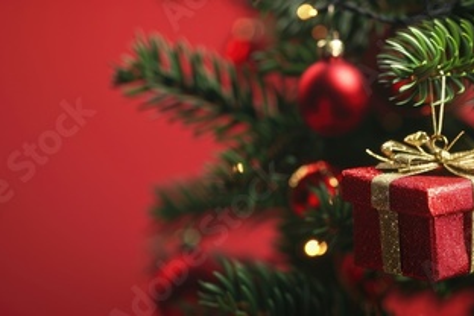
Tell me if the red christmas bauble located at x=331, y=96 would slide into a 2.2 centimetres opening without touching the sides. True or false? False
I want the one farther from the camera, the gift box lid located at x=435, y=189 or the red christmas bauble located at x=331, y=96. The red christmas bauble.
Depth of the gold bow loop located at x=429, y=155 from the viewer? The camera is 59.0 centimetres from the gold bow loop located at x=429, y=155.
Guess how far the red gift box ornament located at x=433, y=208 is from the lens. The camera is 55.9 centimetres from the red gift box ornament located at x=433, y=208.
